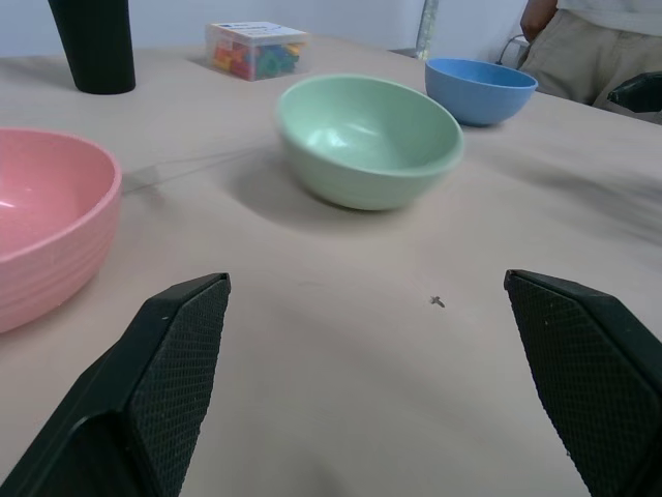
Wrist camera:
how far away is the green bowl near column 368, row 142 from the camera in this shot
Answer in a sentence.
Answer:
I'd estimate 35.5 cm.
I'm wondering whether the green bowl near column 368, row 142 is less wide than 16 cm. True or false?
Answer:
True.
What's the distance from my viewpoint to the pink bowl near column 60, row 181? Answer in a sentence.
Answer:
The depth is 23.1 cm.
